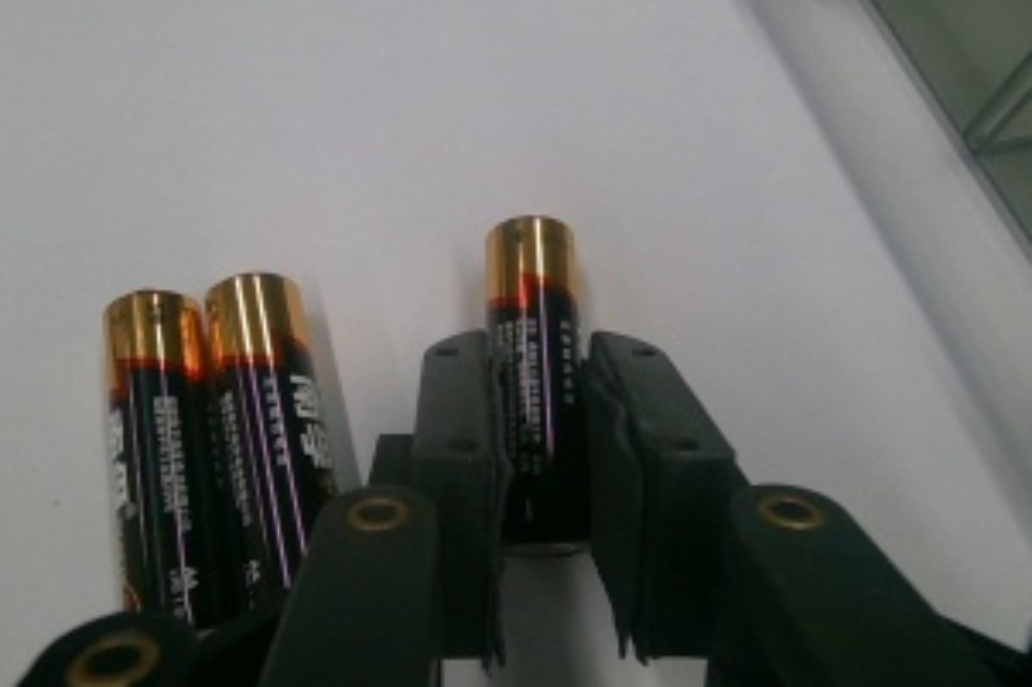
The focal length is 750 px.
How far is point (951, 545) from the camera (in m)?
0.107
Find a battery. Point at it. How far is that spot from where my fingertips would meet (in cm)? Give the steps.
Where the fingertips would meet: at (532, 392), depth ≈ 11.2 cm
Battery: at (275, 466), depth ≈ 9.7 cm
Ahead = object depth − fingertip depth = 9.7 − 11.2 = -1.5 cm
Right of the fingertips ≈ -3.5 cm
Down from the fingertips ≈ 0.9 cm
Distance = √(ahead² + right² + down²) = √((-1.5)² + (-3.5)² + 0.9²) = 3.9 cm
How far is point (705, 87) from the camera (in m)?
0.142
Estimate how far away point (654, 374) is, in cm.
8.4
